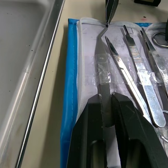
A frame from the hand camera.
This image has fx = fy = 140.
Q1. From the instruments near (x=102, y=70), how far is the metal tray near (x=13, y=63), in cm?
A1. 9.8

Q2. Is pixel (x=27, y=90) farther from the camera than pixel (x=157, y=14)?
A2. no

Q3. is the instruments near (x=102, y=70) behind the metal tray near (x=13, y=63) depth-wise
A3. no

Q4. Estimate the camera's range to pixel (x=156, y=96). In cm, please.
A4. 11.1

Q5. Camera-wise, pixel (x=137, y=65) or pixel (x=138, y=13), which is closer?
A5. pixel (x=137, y=65)

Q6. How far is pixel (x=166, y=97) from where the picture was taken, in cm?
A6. 11.3

